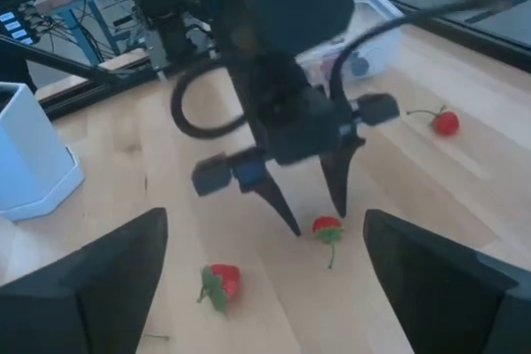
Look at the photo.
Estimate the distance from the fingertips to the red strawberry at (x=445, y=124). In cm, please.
Estimated at 32.7 cm.

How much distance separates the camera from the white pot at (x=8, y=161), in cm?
The depth is 36.9 cm.

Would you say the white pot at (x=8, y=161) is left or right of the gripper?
I'm going with left.

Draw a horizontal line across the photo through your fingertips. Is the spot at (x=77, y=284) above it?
No.

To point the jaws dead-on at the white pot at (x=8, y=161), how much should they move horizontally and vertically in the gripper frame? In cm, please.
Shift 28.0 cm left and 6.1 cm down.

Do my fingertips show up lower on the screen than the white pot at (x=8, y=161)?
Yes.

